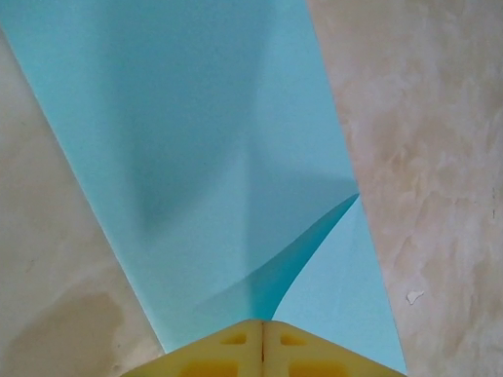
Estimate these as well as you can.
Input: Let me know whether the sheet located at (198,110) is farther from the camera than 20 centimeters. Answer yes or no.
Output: no
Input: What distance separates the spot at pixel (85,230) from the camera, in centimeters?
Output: roughly 9.0 centimeters
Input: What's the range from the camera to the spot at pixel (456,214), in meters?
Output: roughly 0.217 meters
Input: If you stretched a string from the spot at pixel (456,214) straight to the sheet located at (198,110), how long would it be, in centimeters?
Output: roughly 17.5 centimeters
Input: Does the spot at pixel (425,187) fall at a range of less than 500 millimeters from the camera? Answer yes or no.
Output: yes
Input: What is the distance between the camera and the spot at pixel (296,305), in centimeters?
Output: roughly 13.3 centimeters
